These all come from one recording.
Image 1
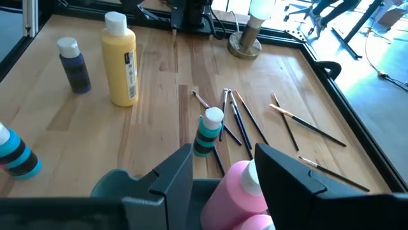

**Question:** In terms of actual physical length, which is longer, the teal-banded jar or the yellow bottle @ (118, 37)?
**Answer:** The yellow bottle.

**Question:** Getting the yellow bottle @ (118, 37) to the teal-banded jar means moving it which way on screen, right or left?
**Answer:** Right.

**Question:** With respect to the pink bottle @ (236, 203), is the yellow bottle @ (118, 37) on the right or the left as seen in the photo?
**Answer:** Left.

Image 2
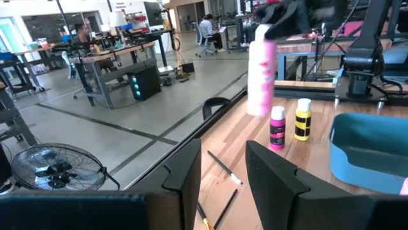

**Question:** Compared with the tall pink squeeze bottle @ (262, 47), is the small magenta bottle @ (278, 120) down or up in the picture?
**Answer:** Down.

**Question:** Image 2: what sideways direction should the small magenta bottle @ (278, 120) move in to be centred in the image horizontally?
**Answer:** Left.

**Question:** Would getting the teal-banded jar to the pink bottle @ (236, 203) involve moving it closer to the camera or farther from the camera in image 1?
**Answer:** Closer.

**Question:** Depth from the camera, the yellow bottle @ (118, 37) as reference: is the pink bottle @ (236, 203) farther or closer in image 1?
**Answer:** Closer.

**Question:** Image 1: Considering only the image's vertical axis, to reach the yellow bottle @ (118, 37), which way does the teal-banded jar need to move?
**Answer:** Up.

